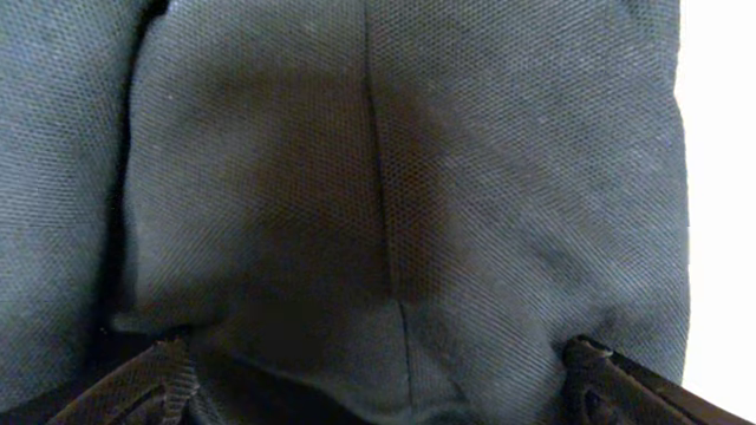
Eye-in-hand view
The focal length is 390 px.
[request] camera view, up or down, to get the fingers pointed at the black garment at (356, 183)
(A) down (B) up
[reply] (B)
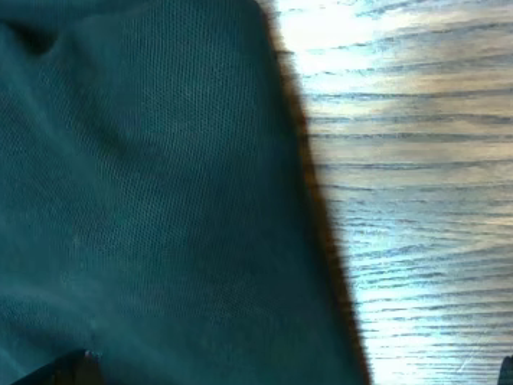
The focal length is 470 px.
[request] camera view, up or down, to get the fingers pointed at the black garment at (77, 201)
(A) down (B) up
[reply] (B)
